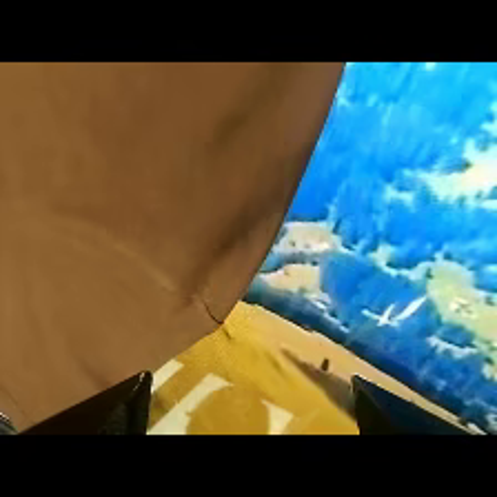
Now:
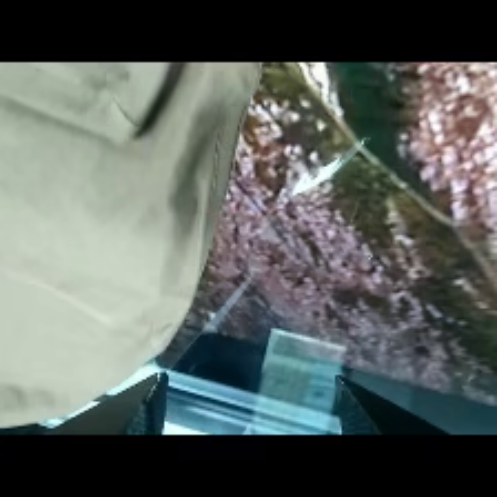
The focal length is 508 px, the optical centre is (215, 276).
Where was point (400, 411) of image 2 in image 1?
on the gripper
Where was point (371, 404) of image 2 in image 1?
on the gripper
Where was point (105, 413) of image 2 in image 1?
on the gripper
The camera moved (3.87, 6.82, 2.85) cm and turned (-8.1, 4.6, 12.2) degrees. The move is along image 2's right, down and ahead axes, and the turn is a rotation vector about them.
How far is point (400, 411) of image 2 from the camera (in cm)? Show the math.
In image 1: it moves with the camera, so can't triangulate
Depth: about 15.4 cm
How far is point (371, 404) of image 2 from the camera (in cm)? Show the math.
In image 1: it moves with the camera, so can't triangulate
Depth: about 15.8 cm
